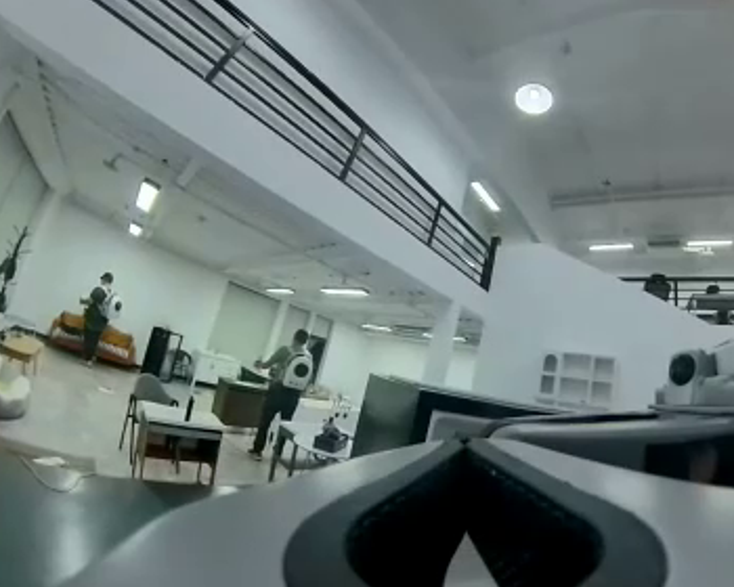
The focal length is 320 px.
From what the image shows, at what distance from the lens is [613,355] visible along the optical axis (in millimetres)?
3162

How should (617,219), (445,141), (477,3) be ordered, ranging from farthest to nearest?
(617,219)
(445,141)
(477,3)

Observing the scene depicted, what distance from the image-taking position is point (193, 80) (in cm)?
213.1

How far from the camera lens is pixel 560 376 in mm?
3575

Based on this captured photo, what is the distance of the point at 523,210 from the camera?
5.91 metres

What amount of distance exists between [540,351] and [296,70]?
4518 mm

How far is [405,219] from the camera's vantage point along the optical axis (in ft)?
13.14

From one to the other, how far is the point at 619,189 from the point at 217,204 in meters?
7.12

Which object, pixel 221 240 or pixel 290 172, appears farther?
pixel 221 240

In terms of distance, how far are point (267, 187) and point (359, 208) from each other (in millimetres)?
983

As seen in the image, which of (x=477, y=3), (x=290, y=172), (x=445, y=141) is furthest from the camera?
(x=445, y=141)

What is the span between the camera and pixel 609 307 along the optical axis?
11.213ft

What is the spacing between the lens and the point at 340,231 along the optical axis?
122.05 inches

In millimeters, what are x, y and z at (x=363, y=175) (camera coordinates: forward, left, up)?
(3516, 72, 1335)

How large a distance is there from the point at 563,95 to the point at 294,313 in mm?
6549

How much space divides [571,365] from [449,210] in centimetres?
285.0

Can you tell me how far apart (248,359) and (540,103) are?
686.7 centimetres

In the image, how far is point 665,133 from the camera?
10.991 feet

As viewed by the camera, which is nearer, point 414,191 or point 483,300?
point 414,191

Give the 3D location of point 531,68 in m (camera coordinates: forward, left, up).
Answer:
(3.698, -2.278, 3.485)

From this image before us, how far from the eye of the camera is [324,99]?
3.10 metres

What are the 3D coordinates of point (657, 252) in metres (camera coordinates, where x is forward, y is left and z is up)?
(5.682, -7.134, 1.035)
